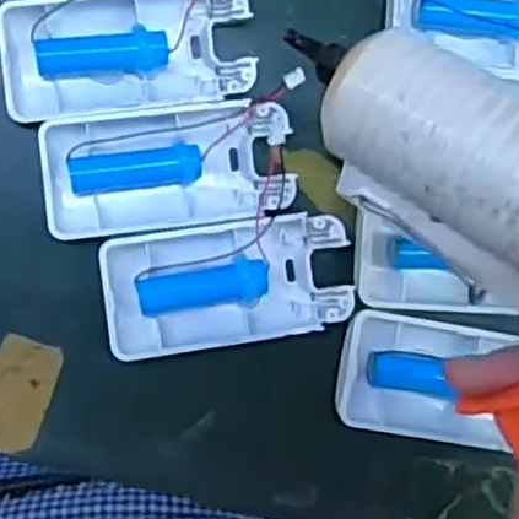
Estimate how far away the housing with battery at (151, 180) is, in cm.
31.9
